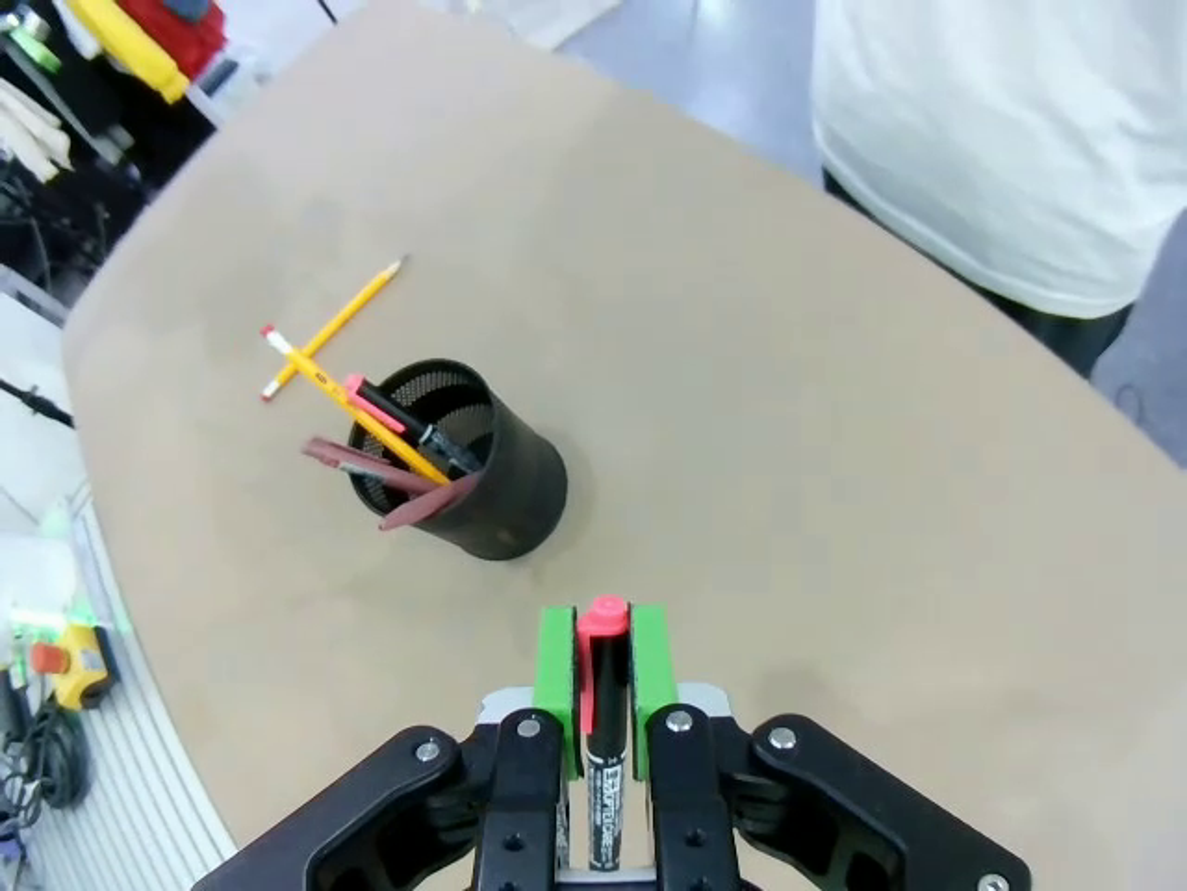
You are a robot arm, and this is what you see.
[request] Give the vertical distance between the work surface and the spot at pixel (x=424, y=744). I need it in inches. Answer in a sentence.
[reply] It's 10.1 inches up.
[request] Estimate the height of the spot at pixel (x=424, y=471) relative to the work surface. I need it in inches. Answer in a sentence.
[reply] It's 2.8 inches up.
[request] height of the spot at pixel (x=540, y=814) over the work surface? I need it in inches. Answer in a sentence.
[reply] Its height is 10.3 inches.
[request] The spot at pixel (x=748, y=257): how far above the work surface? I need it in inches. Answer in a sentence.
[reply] It's 0.0 inches up.
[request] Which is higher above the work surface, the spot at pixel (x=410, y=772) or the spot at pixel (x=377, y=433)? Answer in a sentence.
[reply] It's the spot at pixel (x=410, y=772).
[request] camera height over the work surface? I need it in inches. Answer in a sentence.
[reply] The camera is at 13.9 inches.
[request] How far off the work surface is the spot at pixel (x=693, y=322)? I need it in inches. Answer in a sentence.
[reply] Its height is 0.0 inches.
